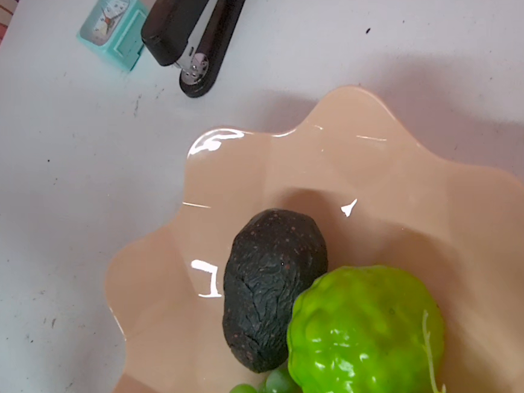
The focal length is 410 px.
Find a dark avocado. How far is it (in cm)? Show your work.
Position in the image: (270, 285)
Opposite edges: (234, 355), (299, 213)
Size in pixels = √((299 - 234)² + (355 - 213)²) = 156 px
Real size ≈ 8.3 cm
Depth = focal length · real size / size in pixels = 410 · 8.3 / 156 = 21.8 cm
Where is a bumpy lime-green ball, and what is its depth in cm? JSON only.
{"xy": [362, 343], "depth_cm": 16.6}
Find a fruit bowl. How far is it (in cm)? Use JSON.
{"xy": [481, 216], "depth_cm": 18.3}
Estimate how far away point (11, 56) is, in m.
0.51
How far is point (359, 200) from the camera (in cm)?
23.9
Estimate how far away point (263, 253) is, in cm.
21.1
